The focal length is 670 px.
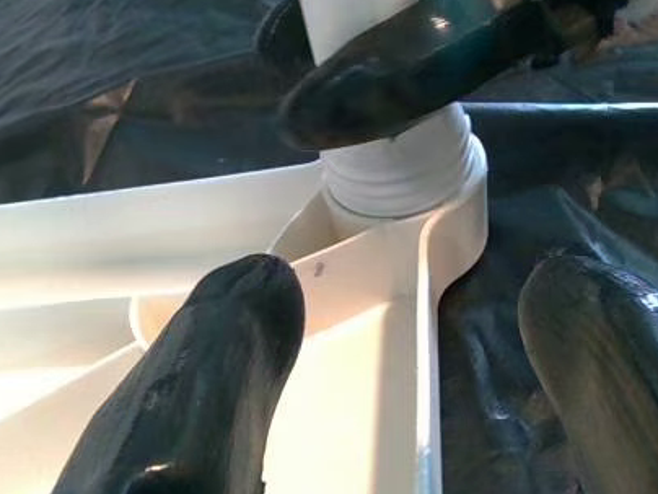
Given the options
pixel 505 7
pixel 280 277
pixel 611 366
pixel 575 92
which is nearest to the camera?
pixel 611 366

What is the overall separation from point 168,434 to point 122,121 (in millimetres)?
247

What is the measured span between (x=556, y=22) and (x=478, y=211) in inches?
2.28

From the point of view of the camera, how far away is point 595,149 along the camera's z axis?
0.716ft

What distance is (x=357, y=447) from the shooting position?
161mm

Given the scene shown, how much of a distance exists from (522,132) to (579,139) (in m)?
0.020

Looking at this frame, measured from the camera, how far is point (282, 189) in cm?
20.6

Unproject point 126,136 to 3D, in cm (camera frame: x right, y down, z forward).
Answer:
(-8.5, -4.7, 28.2)

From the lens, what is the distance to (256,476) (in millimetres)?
81

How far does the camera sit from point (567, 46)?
0.511 ft

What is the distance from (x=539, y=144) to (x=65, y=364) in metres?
0.168

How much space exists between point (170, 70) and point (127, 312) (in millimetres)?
157

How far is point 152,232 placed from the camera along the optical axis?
0.729 feet

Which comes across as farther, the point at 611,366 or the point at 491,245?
the point at 491,245

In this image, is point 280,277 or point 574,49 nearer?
point 280,277

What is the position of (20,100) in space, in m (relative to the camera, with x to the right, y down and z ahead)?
(-0.150, -0.071, 0.325)

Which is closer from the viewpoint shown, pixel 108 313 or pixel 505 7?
pixel 505 7

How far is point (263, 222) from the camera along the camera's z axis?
21.2cm

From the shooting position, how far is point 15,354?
0.203 m

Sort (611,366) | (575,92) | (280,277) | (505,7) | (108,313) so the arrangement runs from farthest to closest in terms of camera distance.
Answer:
(575,92) → (108,313) → (505,7) → (280,277) → (611,366)

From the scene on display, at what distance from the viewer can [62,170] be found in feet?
0.908

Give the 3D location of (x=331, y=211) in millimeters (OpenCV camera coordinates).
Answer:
(1, -11, 195)
